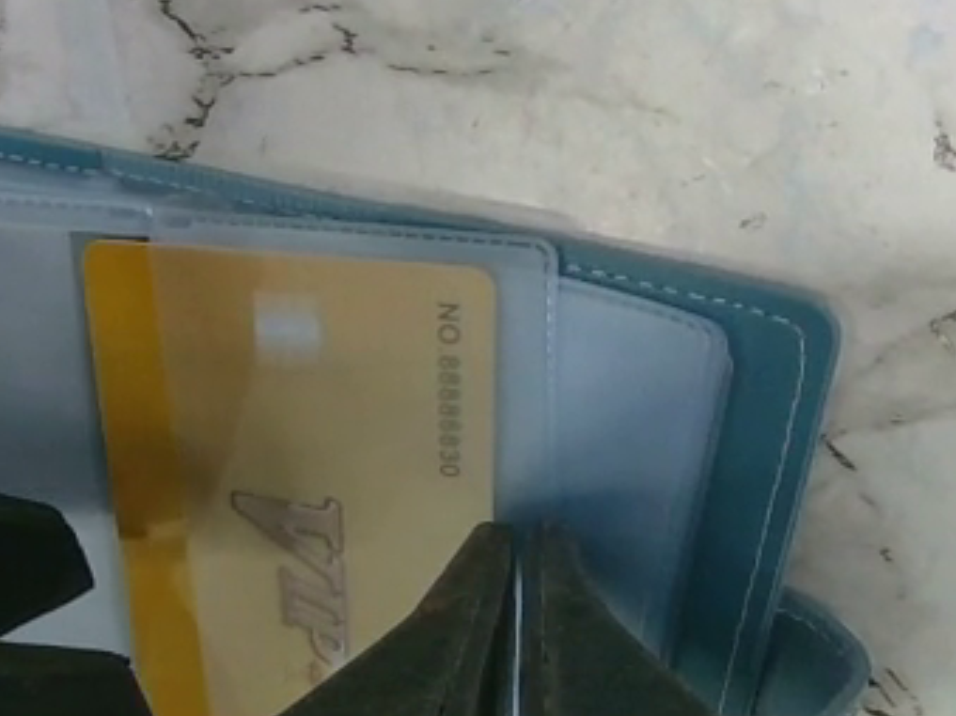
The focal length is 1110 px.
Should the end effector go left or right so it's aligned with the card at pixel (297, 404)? left
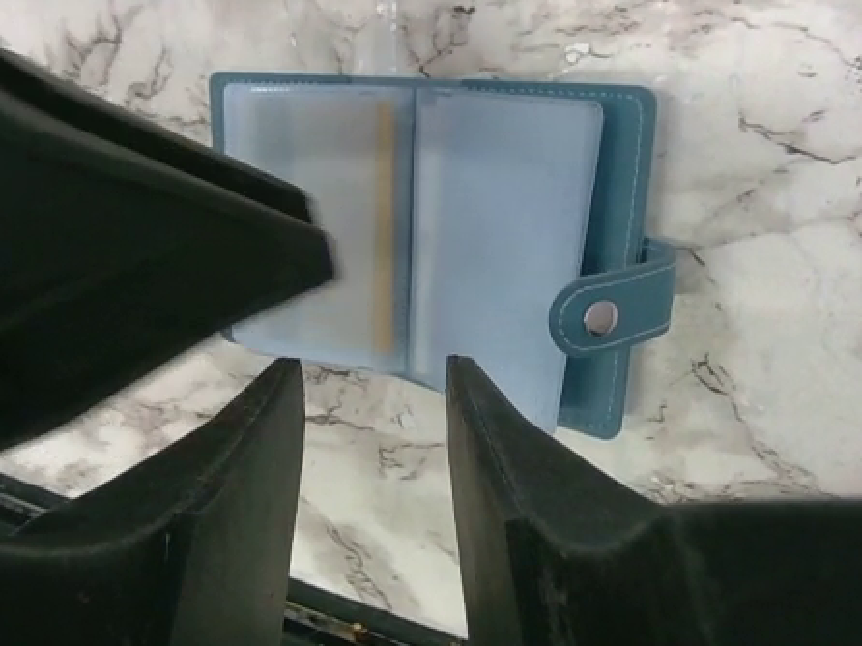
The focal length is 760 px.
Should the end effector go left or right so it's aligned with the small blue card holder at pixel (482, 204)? right
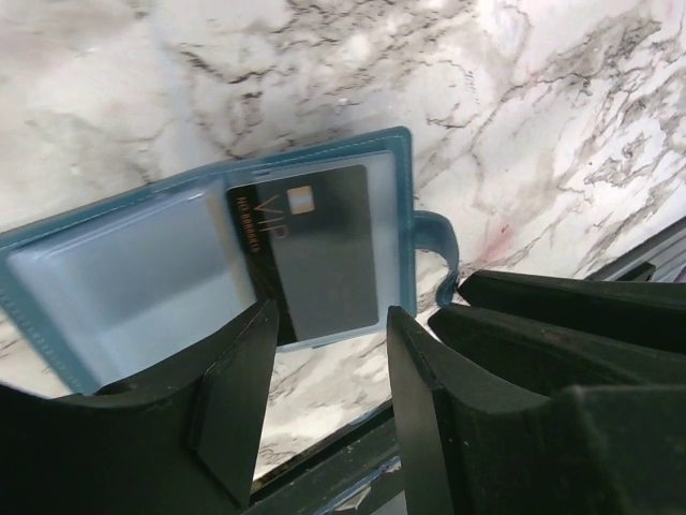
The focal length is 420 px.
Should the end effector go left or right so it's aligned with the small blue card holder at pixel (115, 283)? left
